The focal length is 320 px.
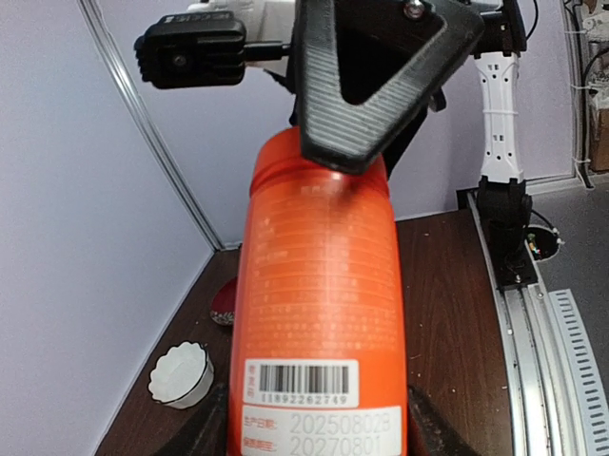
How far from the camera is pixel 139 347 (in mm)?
652

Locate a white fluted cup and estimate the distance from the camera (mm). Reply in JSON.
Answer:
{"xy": [182, 375], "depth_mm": 539}

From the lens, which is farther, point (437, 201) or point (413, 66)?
point (437, 201)

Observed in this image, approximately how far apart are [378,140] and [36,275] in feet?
2.252

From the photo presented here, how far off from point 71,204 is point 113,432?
1.603 ft

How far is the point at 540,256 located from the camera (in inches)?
17.95

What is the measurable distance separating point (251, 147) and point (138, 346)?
554 millimetres

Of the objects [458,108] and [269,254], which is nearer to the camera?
[269,254]

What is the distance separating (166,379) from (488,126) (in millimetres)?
700

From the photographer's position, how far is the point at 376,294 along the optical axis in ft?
0.266

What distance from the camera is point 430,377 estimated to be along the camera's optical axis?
388 millimetres

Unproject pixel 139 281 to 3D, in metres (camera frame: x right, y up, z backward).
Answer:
(-0.422, -0.107, -0.699)

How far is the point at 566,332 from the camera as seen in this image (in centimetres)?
33.7

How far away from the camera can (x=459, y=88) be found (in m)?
0.550

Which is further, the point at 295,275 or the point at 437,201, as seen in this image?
the point at 437,201

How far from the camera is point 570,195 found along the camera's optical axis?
53.1cm

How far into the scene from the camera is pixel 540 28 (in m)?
0.423

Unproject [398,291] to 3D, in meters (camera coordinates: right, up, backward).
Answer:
(0.025, -0.015, -0.090)
